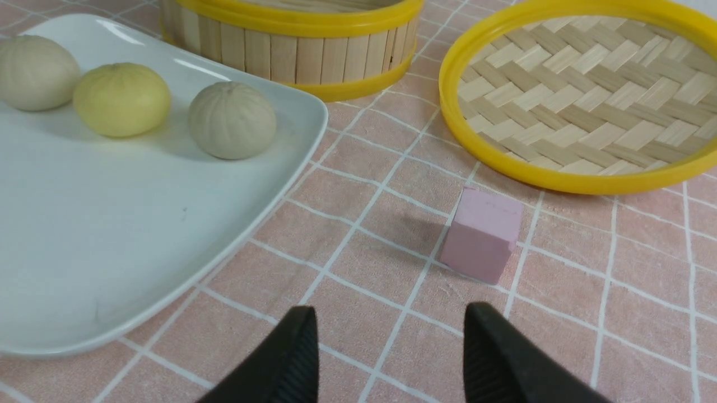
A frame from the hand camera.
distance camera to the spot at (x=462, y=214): 10.8 inches.
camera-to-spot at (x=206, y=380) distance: 8.8 inches.
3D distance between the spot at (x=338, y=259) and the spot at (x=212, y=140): 4.2 inches.
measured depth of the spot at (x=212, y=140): 12.0 inches.
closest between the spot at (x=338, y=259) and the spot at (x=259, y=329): The spot at (x=259, y=329).
